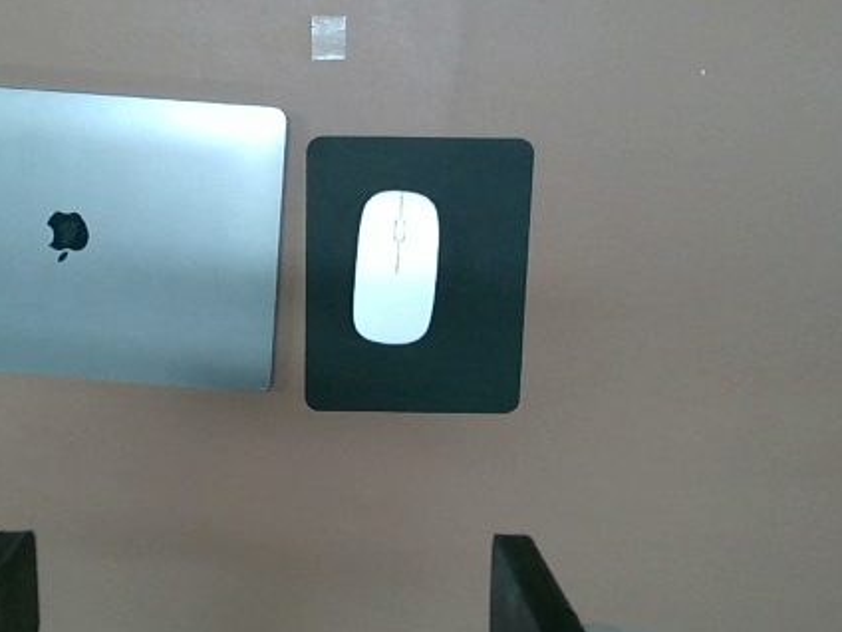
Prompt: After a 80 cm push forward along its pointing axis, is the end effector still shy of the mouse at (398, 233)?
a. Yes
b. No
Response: b

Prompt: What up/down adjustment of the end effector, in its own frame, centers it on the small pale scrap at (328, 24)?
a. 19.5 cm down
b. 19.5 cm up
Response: b

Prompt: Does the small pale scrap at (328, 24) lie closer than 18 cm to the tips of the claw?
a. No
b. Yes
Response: a

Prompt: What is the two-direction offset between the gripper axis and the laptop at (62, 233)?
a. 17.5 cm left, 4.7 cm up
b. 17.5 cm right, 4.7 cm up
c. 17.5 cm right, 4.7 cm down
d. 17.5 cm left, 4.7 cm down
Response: a

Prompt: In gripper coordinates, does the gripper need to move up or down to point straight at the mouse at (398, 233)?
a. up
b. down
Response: a

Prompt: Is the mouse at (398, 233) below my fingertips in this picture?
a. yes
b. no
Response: b

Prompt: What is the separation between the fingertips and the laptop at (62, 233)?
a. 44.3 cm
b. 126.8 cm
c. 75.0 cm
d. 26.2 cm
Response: a

